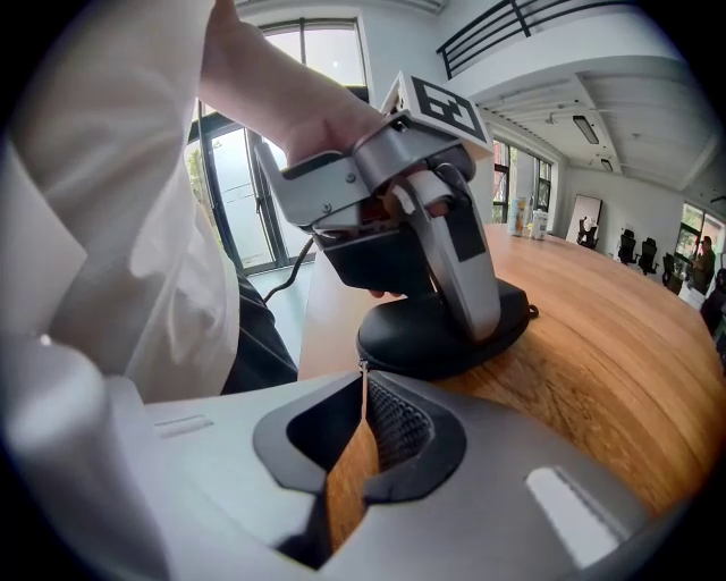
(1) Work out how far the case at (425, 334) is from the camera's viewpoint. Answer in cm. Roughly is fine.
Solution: 12 cm
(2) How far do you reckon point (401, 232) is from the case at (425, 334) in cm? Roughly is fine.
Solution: 8 cm
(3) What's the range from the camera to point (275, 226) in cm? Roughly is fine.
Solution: 225 cm
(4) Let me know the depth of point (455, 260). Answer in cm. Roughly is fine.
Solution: 10 cm
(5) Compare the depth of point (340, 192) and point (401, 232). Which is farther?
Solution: point (401, 232)
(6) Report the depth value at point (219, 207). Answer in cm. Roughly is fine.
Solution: 190 cm
